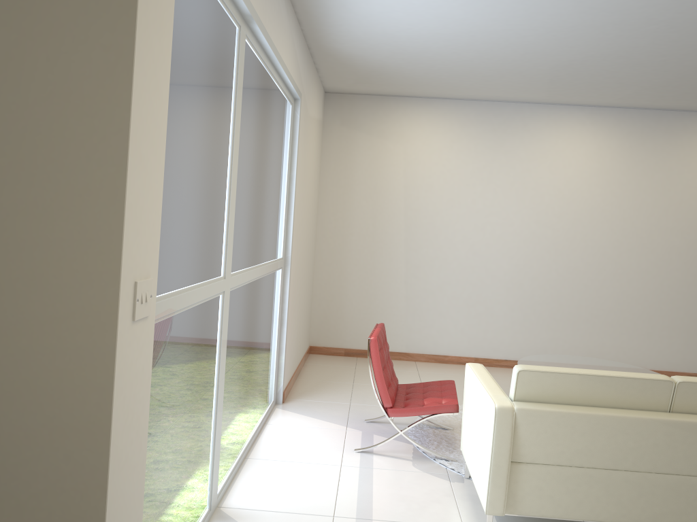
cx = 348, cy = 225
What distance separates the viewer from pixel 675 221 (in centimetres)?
713

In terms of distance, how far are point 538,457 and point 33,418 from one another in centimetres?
239

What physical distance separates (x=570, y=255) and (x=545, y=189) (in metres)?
0.84

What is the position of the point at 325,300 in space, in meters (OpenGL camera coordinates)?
(-0.28, -0.91, -7.32)

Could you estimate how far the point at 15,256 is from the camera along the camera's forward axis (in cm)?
151

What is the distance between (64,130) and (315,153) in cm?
520

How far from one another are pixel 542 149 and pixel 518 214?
826mm

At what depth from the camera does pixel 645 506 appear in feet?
9.93

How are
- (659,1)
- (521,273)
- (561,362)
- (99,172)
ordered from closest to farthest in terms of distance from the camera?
1. (99,172)
2. (659,1)
3. (561,362)
4. (521,273)

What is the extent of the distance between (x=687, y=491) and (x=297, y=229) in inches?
141

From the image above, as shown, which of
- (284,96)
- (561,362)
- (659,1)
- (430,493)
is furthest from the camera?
(561,362)

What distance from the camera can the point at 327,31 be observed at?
5.04 meters

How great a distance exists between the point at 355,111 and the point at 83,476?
6192 mm

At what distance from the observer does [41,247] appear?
1.51 metres

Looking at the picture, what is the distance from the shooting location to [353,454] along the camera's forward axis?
4173 millimetres

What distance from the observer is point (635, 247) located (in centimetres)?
715

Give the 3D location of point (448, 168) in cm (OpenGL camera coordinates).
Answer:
(120, 69, -726)

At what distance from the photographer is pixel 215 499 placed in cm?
324

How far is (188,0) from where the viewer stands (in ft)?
7.73

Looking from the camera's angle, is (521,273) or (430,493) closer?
(430,493)

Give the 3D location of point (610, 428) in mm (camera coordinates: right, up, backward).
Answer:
(1286, -996, -2953)

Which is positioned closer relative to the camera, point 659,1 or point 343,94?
point 659,1

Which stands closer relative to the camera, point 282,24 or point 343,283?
point 282,24
